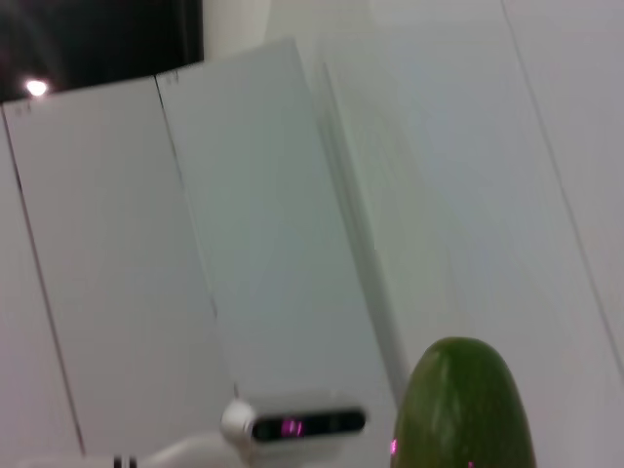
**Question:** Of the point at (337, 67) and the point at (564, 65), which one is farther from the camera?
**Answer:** point at (337, 67)

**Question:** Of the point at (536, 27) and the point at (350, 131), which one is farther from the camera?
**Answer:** point at (350, 131)

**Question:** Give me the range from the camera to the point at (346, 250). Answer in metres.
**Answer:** 1.33

